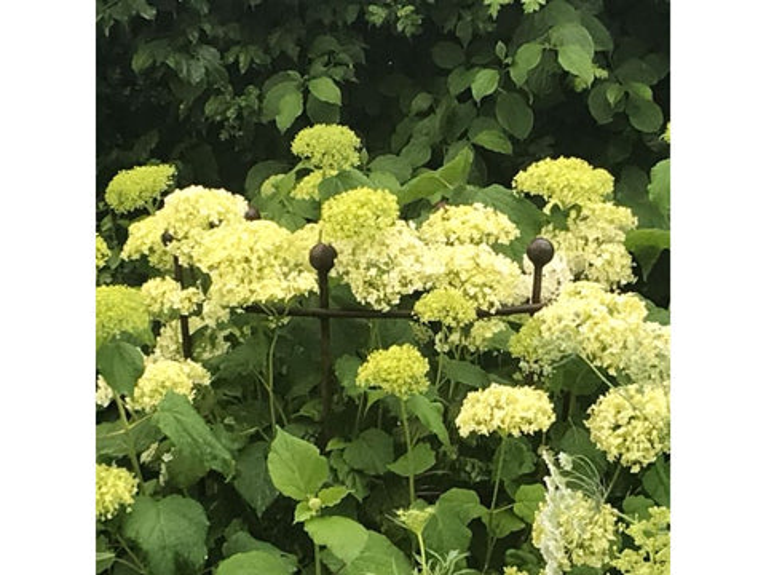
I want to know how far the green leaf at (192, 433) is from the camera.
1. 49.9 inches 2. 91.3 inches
2. 91.3 inches
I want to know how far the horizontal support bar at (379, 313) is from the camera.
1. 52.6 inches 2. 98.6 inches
2. 98.6 inches
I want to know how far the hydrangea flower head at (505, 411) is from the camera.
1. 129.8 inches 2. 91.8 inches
2. 91.8 inches
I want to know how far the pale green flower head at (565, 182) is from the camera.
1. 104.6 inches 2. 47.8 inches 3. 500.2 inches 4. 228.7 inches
1. 104.6 inches
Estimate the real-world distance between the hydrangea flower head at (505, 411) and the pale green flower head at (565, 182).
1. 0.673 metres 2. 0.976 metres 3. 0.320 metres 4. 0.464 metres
4. 0.464 metres
